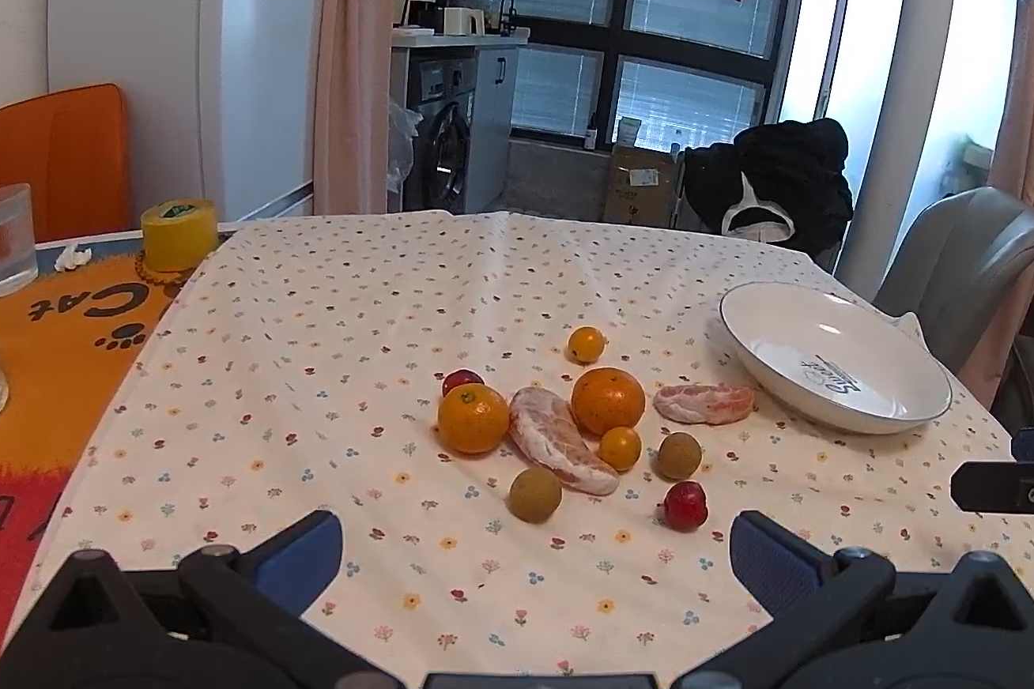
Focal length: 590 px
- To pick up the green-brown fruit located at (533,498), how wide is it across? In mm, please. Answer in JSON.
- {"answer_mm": 25}
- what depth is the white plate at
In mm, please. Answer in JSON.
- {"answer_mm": 477}
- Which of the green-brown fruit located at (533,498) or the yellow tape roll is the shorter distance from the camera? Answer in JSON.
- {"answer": "green-brown fruit"}
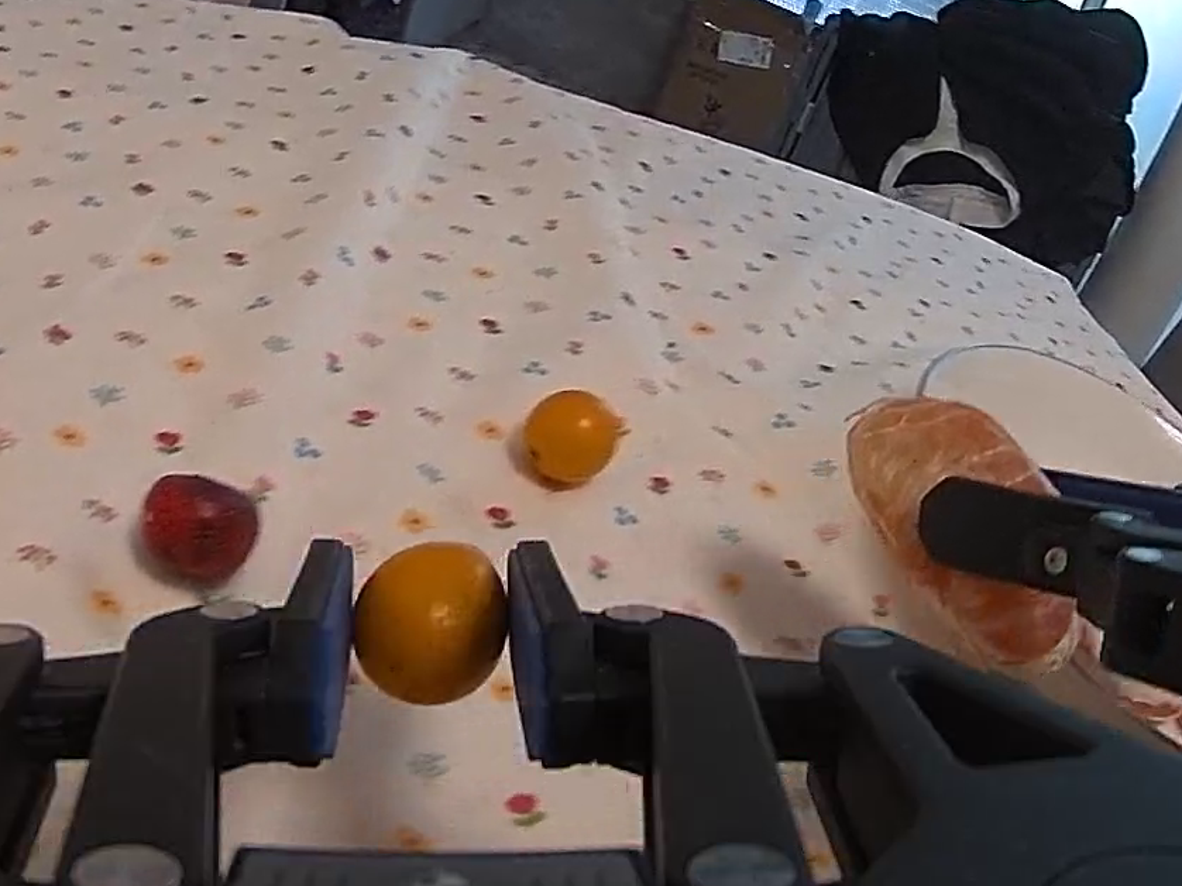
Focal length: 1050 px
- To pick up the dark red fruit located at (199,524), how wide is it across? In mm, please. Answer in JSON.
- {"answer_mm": 24}
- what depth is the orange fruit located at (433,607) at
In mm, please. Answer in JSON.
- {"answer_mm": 133}
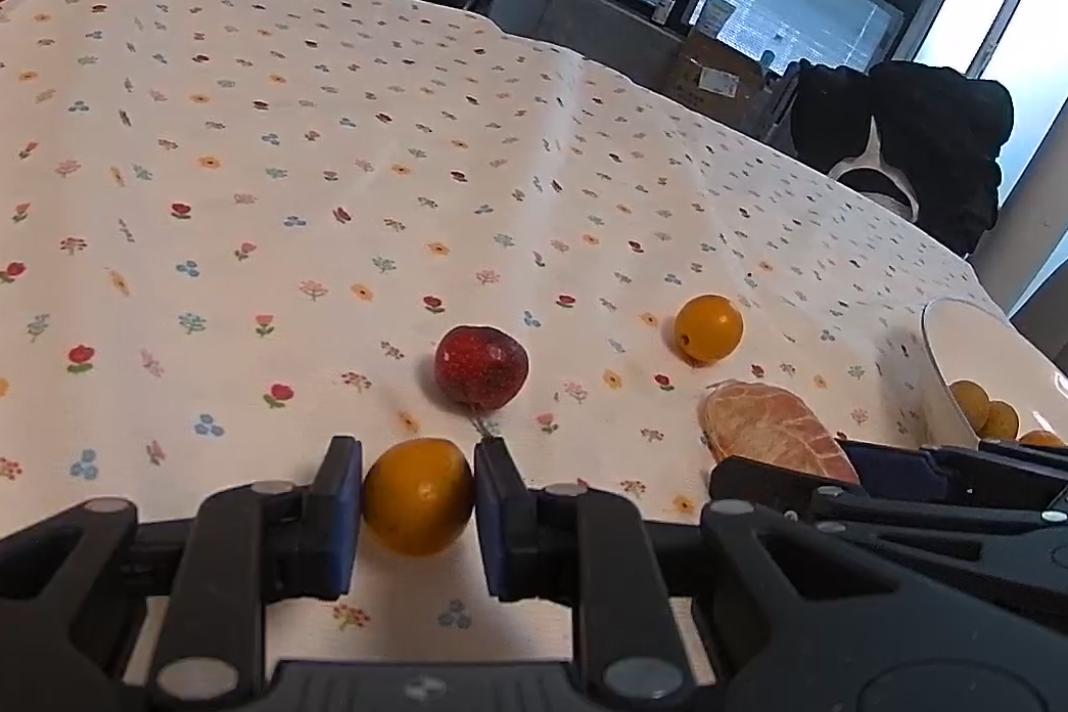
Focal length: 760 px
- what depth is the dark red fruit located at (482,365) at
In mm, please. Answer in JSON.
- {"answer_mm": 200}
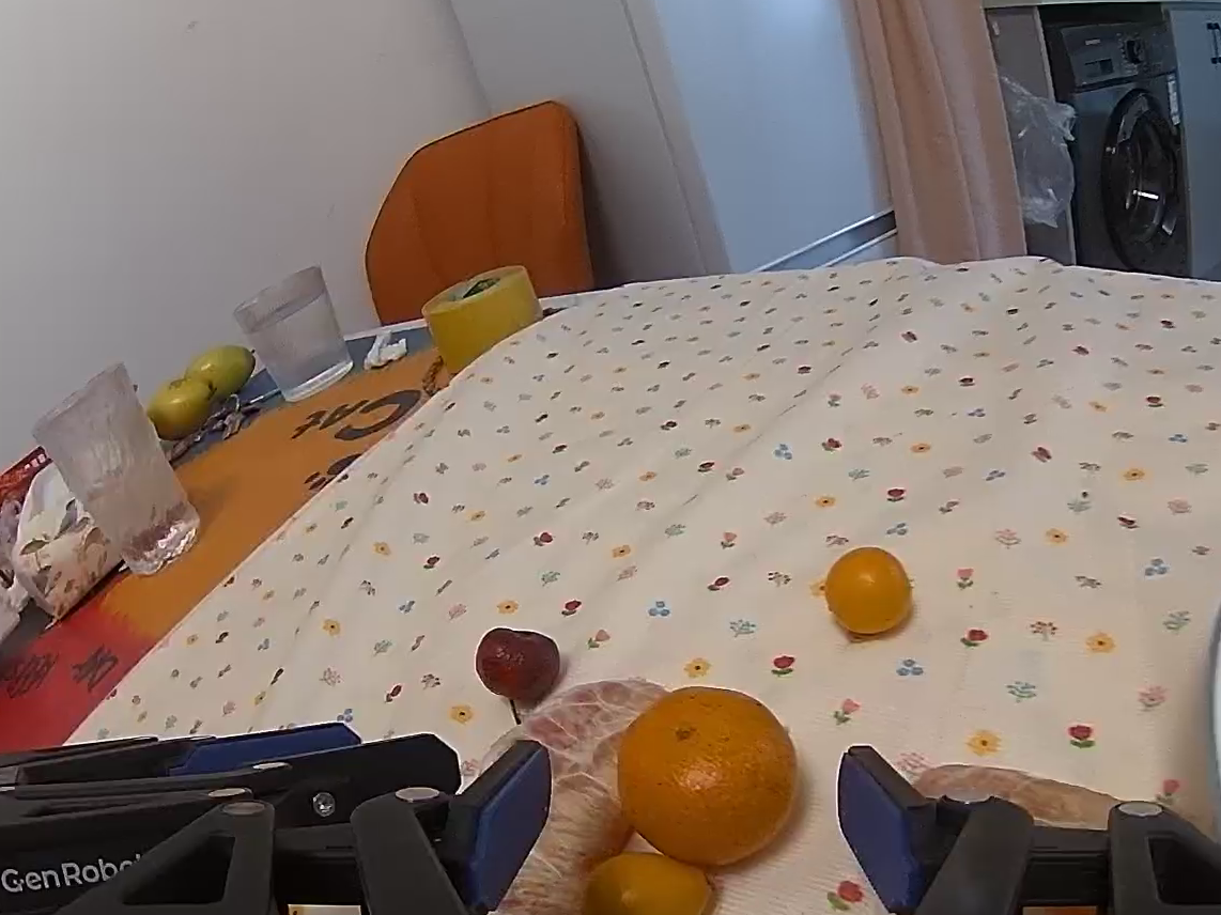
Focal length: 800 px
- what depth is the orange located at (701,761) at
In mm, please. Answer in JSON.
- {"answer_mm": 171}
